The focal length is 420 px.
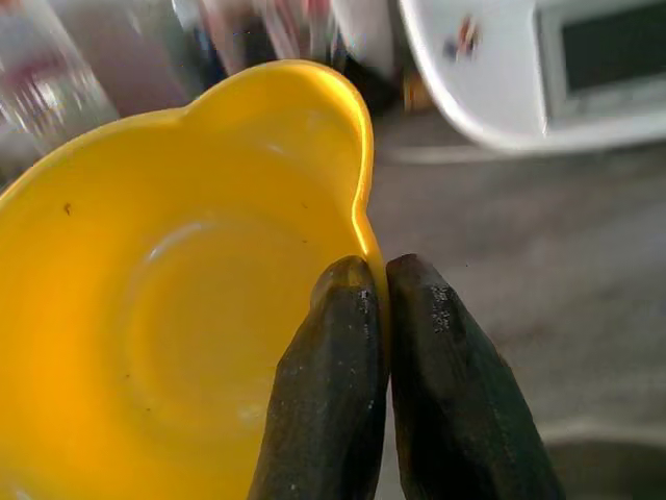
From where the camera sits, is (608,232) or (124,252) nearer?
(124,252)

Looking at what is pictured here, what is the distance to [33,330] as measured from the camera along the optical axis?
12.5 cm

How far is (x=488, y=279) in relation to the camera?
23.1cm

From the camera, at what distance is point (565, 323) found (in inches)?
7.75

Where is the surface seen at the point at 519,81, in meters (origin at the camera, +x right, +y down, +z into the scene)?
(0.120, -0.104, 0.272)

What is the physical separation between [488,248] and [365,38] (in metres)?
0.299

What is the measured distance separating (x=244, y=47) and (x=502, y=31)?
231 millimetres

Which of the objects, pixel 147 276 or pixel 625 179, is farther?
pixel 625 179

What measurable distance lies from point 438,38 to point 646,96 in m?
0.132

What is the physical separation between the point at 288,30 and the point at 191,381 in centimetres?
36.1

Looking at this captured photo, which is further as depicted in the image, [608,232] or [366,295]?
[608,232]

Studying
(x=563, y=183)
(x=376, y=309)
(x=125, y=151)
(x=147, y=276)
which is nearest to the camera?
(x=376, y=309)

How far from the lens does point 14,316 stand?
0.396ft

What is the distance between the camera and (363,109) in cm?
10.2

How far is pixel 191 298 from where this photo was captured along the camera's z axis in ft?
0.464

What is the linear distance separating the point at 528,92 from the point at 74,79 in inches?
15.02

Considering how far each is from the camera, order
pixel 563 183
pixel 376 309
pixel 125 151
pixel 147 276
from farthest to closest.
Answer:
pixel 563 183 → pixel 147 276 → pixel 125 151 → pixel 376 309

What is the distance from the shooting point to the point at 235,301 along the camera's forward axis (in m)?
0.139

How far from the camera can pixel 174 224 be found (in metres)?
0.143

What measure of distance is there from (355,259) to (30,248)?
0.323ft

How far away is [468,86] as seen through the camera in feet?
0.927

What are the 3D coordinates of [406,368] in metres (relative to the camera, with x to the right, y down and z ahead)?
(0.012, 0.020, 0.068)

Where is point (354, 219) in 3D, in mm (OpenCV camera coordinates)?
(4, -5, 92)
